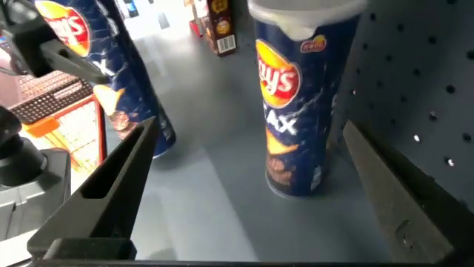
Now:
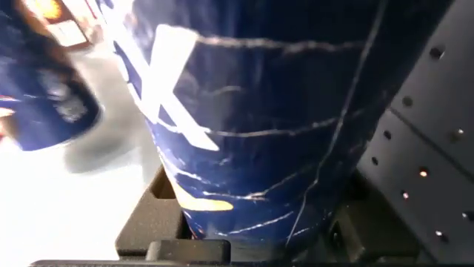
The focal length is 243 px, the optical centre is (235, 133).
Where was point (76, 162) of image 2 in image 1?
[166, 164]
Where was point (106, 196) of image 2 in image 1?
[194, 179]
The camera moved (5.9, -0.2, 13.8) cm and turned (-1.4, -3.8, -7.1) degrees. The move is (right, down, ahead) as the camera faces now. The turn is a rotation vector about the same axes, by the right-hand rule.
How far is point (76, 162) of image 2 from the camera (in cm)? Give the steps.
Match in image 1: (166, 164)
Lens distortion: small
With the camera's turn undone = (166, 164) rotated by (1.4, 3.8, 7.1) degrees = (180, 150)
Shift in x = 180 − 76 = 104 px
Pixels from centre = 180 − 235 = -55 px
Depth = (focal length × move right − pixels from centre × move ahead) ÷ shift = (243 × 5.9 − (-55) × 13.8) ÷ 104 = (1433.7 − (-759)) ÷ 104 = 2192.7 ÷ 104 = 21.1 cm
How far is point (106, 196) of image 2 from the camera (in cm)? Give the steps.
Match in image 1: (194, 179)
Lens distortion: small
With the camera's turn undone = (194, 179) rotated by (1.4, 3.8, 7.1) degrees = (206, 168)
Shift in x = 206 − 106 = 100 px
Pixels from centre = 206 − 235 = -29 px
Depth = (focal length × move right − pixels from centre × move ahead) ÷ shift = (243 × 5.9 − (-29) × 13.8) ÷ 100 = (1433.7 − (-400.2)) ÷ 100 = 1833.9 ÷ 100 = 18.3 cm
